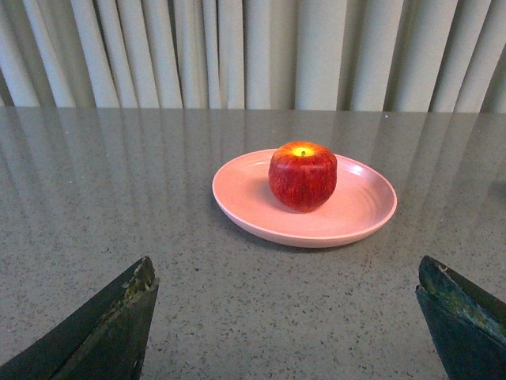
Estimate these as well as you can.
Query: camera frame is x right, y up, z forward. where is the apple, in centimeters?
Result: (4.8, 1.7, 30.4)
